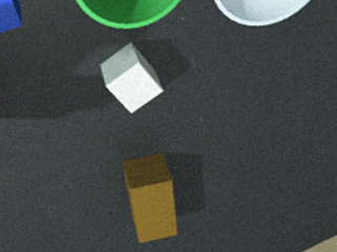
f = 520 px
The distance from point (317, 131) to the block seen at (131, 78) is 22.5 centimeters.
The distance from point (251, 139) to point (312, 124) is 6.2 centimeters.
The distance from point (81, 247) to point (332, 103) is 29.9 centimeters.
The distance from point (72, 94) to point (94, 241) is 19.6 centimeters.
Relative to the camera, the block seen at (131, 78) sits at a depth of 40.9 centimeters.
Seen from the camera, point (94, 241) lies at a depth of 56.4 centimeters.
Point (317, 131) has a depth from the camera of 54.2 centimeters.
